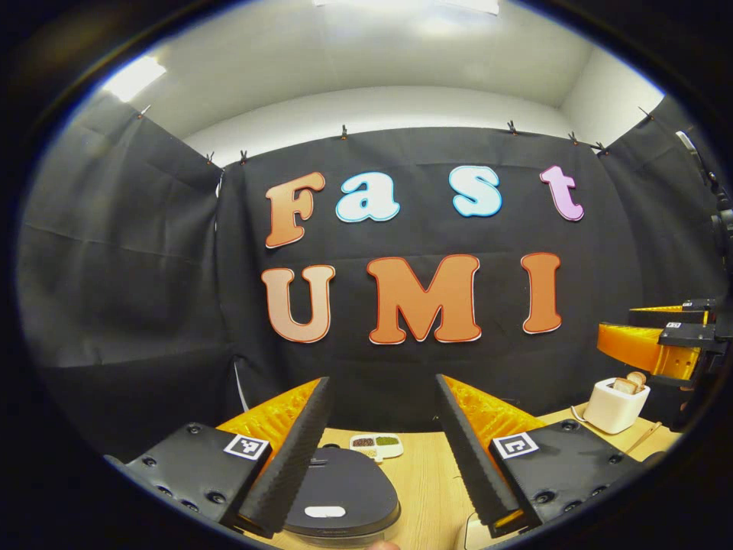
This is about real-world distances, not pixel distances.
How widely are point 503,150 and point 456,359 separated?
86.2 cm

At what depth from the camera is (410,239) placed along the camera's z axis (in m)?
0.767

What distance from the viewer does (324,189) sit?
916 millimetres

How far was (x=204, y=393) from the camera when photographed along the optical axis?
0.704m

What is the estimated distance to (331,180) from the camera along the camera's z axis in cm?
91.4

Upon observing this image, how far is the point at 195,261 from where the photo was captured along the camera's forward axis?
83.6 cm

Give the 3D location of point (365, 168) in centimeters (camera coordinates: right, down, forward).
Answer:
(-0.7, -47.5, 87.7)

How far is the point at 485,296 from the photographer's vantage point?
0.656 metres

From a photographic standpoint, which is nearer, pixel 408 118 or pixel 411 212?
pixel 411 212

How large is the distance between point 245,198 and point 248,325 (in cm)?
66.6

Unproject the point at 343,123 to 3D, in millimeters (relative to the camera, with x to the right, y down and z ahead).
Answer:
(-129, -931, 1082)

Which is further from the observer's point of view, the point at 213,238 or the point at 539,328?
the point at 213,238

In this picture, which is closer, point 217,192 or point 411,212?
point 411,212

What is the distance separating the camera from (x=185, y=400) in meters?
0.593

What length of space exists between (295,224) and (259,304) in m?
0.404

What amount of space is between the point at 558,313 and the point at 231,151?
5.950 feet

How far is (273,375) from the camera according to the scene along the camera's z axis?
0.908m
